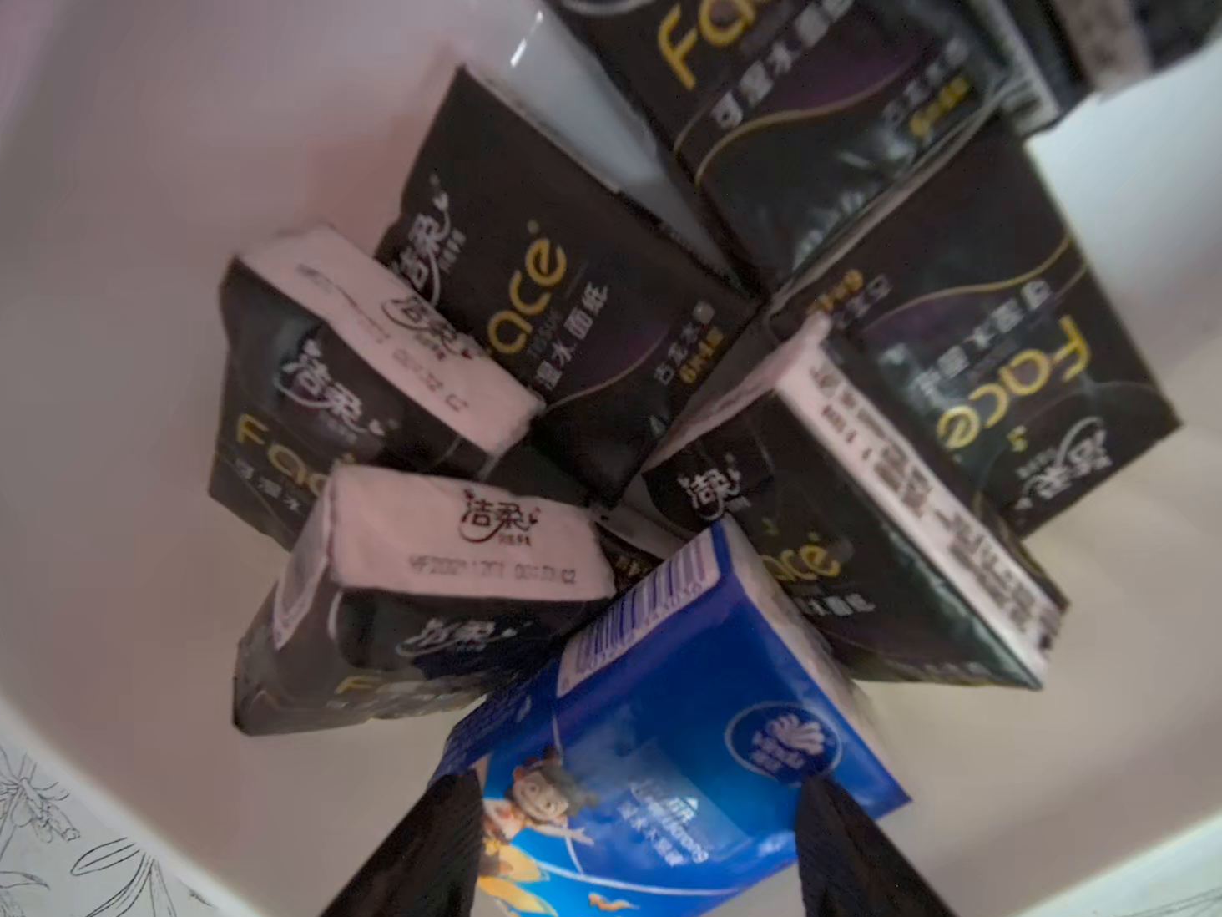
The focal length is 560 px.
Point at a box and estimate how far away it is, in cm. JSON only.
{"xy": [542, 262], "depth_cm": 9.6}
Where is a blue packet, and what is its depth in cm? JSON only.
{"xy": [643, 760], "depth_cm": 9.1}
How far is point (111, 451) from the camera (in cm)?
9.9
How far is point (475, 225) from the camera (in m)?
0.096
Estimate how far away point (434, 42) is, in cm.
9.4
